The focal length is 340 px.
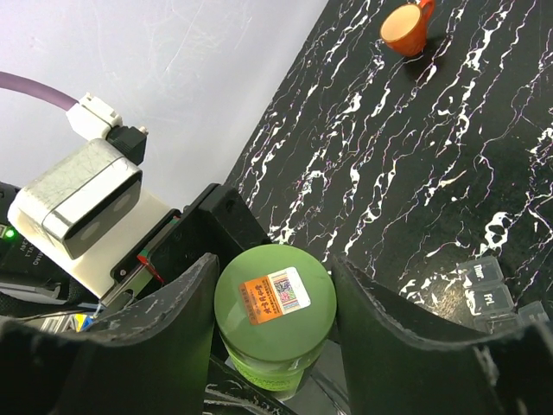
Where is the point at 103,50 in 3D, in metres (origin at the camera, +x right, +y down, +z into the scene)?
(-0.309, -0.281, 0.587)

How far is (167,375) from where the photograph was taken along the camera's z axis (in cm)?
8.1

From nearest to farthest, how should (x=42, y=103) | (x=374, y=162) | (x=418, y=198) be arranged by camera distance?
(x=418, y=198)
(x=374, y=162)
(x=42, y=103)

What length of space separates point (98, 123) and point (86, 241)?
53mm

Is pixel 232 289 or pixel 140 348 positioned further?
pixel 232 289

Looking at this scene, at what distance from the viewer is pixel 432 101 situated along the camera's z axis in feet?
1.586

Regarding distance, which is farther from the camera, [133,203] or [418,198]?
[418,198]

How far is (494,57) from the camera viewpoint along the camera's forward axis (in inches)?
17.43

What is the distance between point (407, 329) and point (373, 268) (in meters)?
0.397

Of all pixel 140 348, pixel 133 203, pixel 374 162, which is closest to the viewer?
pixel 140 348

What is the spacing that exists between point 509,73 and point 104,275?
0.502 m

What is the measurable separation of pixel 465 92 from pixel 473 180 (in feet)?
0.435

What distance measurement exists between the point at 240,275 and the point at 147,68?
24.51 inches

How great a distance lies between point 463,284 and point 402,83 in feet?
1.059

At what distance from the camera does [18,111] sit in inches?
21.62

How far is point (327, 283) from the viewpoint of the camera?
0.459 feet

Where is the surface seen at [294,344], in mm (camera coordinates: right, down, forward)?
(5, 50, 127)

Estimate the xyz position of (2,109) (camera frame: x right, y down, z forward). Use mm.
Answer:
(-447, -164, 538)

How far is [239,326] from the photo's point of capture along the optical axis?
0.131m

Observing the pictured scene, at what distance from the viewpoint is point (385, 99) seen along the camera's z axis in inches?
21.32

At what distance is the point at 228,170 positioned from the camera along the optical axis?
79.5 centimetres

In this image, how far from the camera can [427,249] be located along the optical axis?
0.418m

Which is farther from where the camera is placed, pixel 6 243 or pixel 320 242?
pixel 320 242
